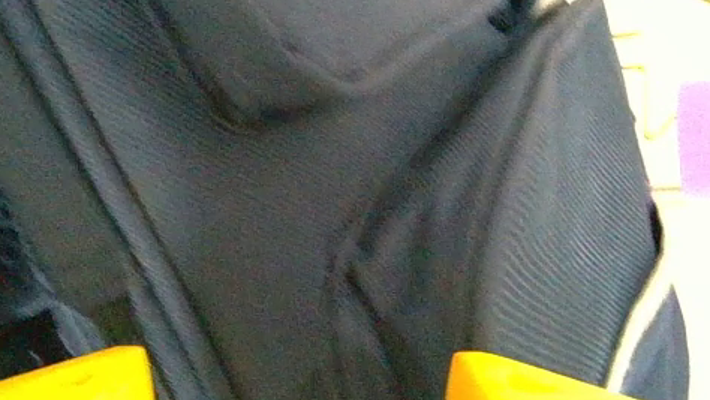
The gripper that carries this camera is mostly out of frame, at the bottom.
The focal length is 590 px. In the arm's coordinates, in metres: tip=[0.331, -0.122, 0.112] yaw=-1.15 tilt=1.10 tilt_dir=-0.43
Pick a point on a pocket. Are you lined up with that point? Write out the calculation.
Pocket: at (487, 226)
Spot straight below the gripper: (251, 373)
Gap right in the image ≈ 0.048 m
Gap up in the image ≈ 0.028 m
Image right, in the arm's axes = (cos(yaw), sin(yaw)) = (cos(-1.15), sin(-1.15)) = (0.408, -0.913)
Image up, in the arm's axes = (-sin(yaw), cos(yaw)) = (0.913, 0.408)
Move = gap right * image right + gap up * image up = 0.048 * (0.408, -0.913) + 0.028 * (0.913, 0.408) = (0.045, -0.032) m
Goal = tip + move = (0.331, -0.122) + (0.045, -0.032) = (0.376, -0.154) m
Length of the move = sqrt(0.045^2 + (-0.032)^2) = 0.055 m
Lined up (within 0.02 m)? 0.055 >= 0.02, so no
